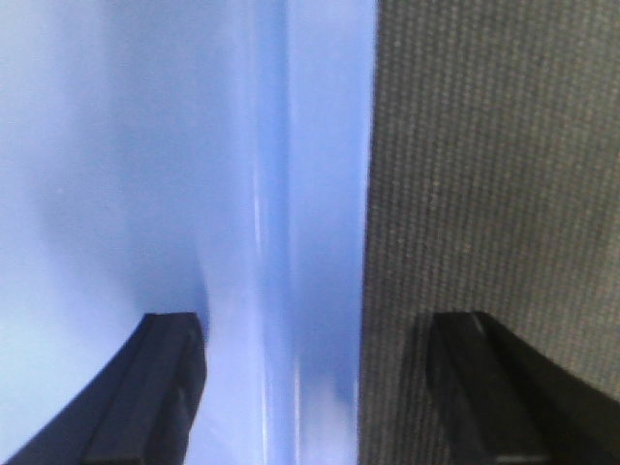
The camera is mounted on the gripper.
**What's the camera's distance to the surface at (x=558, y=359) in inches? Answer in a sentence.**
I'd say 5.3 inches.

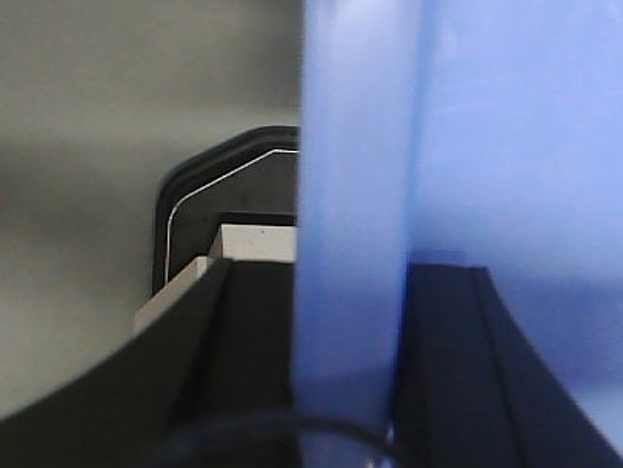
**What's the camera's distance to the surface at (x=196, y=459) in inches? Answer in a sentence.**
I'd say 3.0 inches.

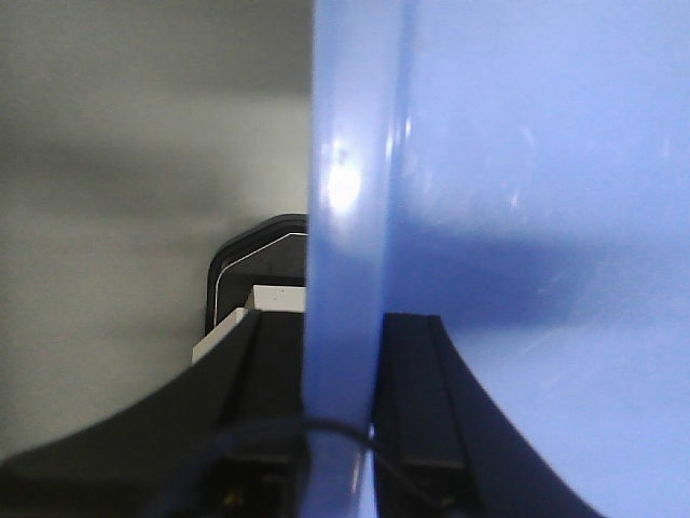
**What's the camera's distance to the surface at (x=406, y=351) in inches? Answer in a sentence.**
I'd say 3.8 inches.

